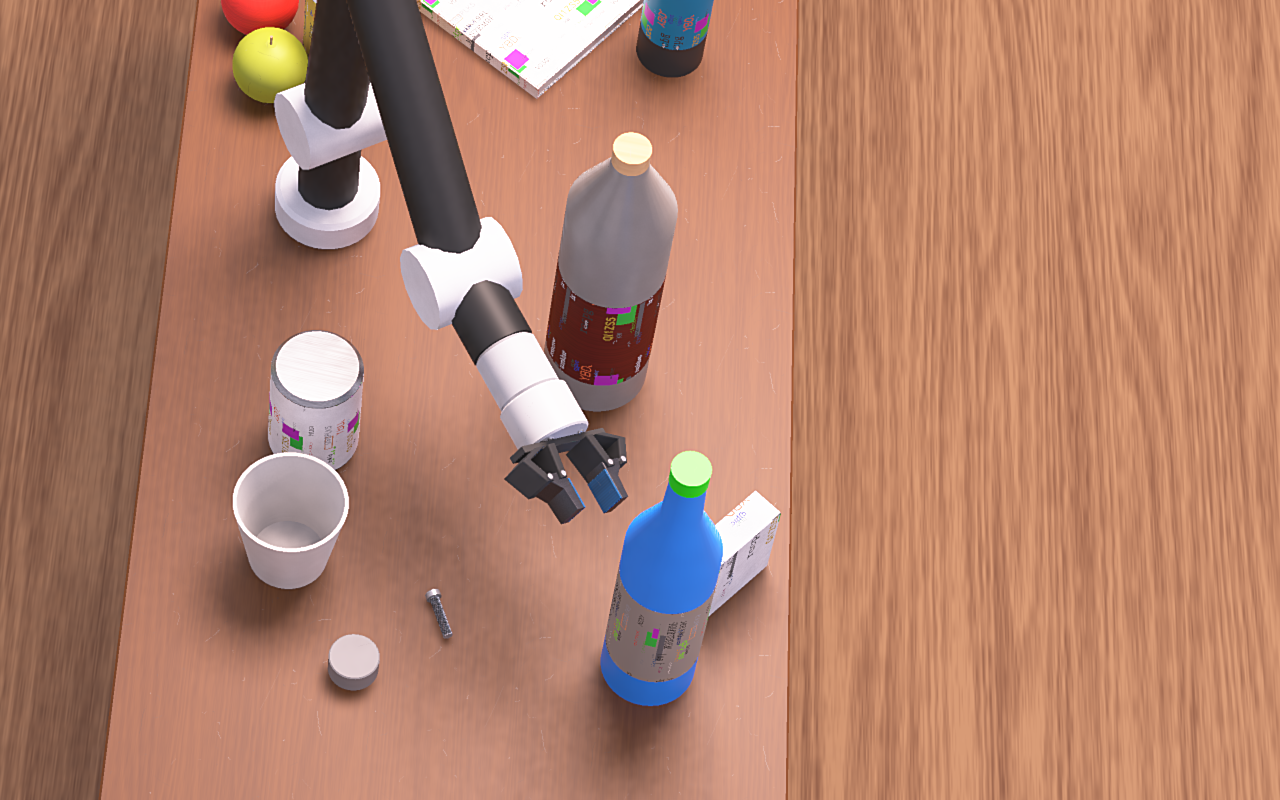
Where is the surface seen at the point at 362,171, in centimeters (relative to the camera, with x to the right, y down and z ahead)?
(-23.5, -19.4, 320.0)

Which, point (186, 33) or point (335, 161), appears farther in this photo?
point (186, 33)

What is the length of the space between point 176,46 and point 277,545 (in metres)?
1.435

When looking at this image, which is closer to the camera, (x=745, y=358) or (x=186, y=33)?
(x=745, y=358)

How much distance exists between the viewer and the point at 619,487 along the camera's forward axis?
2.901m

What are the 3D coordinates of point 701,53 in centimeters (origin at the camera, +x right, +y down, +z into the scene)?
(5.4, -30.6, 332.9)

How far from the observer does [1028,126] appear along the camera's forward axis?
441.3 centimetres

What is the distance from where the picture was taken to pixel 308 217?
3169 millimetres

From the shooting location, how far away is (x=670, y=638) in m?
2.902

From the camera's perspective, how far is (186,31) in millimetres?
4358

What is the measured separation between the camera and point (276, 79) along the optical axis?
3.228 meters

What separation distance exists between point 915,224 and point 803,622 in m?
0.548

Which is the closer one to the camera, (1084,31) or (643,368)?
(643,368)

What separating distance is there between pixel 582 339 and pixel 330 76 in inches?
11.54

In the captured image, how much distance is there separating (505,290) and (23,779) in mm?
1144

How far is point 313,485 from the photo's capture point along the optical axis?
9.867 feet

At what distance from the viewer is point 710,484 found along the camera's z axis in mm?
3111
